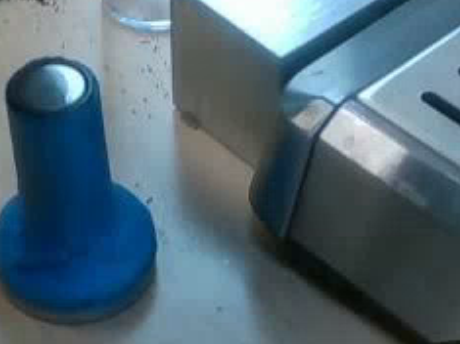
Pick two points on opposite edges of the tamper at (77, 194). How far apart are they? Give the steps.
True span ≈ 7.7 cm
Edges: (66, 323), (89, 66)
Span in pixels = √((89 − 66)² + (323 − 66)²) = 258 px
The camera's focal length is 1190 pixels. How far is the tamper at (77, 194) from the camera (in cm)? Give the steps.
Distance from the camera = focal length × true span / span in pixels = 1190 × 7.7 / 258 = 35.5 cm
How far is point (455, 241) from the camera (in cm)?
30.9
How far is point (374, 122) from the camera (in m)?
0.327
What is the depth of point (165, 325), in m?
0.357
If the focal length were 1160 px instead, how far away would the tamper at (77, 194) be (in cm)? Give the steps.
Distance from the camera = focal length × true span / span in pixels = 1160 × 7.7 / 258 = 34.6 cm
